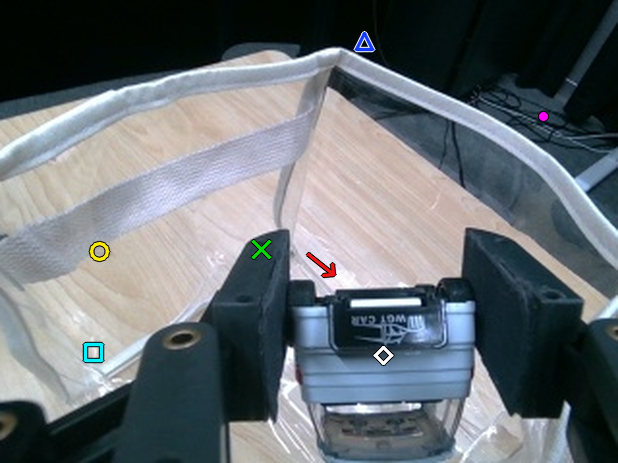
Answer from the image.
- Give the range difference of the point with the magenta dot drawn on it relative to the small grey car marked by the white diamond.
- ~164.7 cm.
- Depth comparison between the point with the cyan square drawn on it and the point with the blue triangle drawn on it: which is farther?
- The point with the blue triangle drawn on it.
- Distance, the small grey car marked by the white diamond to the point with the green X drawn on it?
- ~3.5 cm.
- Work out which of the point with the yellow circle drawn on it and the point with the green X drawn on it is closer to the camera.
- The point with the green X drawn on it.
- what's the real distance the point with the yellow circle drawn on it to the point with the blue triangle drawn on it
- ~132.4 cm.
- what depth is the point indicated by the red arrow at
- ~37.2 cm.
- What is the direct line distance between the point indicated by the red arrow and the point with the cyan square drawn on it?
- ~19.1 cm.
